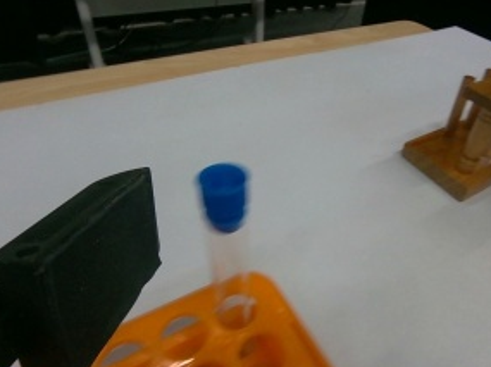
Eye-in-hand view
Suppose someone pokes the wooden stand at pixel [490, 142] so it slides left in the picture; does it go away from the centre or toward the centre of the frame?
Toward the centre
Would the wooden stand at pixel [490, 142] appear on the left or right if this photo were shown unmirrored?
Right
